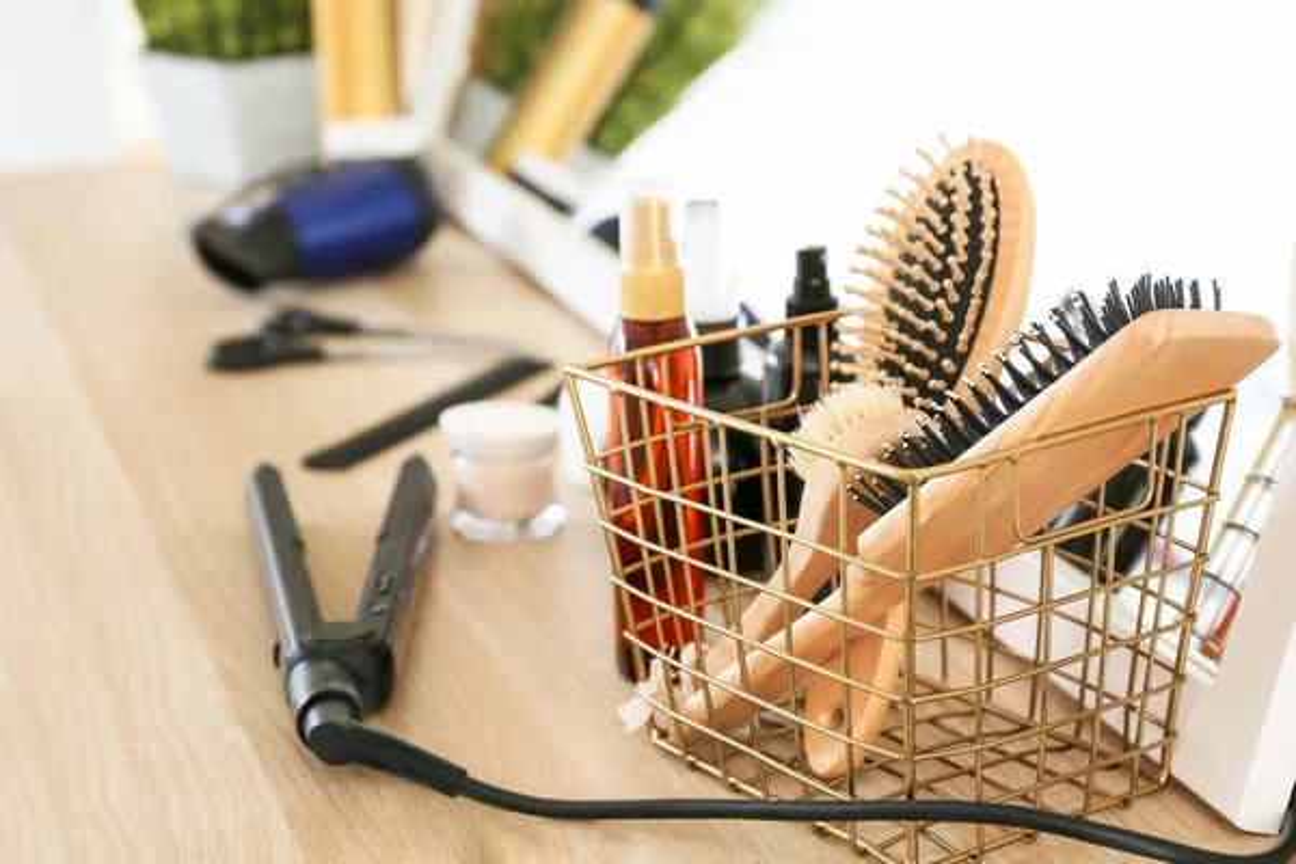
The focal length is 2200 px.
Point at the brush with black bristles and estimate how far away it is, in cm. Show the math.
Position in the image: (1027, 487)
Opposite edges: (685, 716), (1217, 297)
Size in pixels = sqrt((1217 - 685)^2 + (716 - 297)^2) = 677 px
Actual size ≈ 20.8 cm
Depth = focal length * actual size / size in pixels = 2200 * 20.8 / 677 = 67.6 cm
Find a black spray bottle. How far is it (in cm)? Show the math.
Position in the image: (724, 383)
Opposite edges: (698, 201), (750, 573)
Size in pixels = sqrt((750 - 698)^2 + (573 - 201)^2) = 376 px
Actual size ≈ 15.2 cm
Depth = focal length * actual size / size in pixels = 2200 * 15.2 / 376 = 88.9 cm
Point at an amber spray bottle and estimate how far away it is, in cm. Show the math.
Position in the image: (657, 439)
Opposite edges: (636, 677), (653, 193)
Size in pixels = sqrt((653 - 636)^2 + (677 - 193)^2) = 484 px
Actual size ≈ 17.8 cm
Depth = focal length * actual size / size in pixels = 2200 * 17.8 / 484 = 80.9 cm
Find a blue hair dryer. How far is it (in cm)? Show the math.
Position in the image: (320, 223)
Opposite edges: (197, 249), (437, 199)
Size in pixels = sqrt((437 - 197)^2 + (249 - 199)^2) = 245 px
Actual size ≈ 14.4 cm
Depth = focal length * actual size / size in pixels = 2200 * 14.4 / 245 = 129.3 cm
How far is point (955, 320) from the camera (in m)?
0.759
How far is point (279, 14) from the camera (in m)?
1.532
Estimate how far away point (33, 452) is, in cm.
105.3
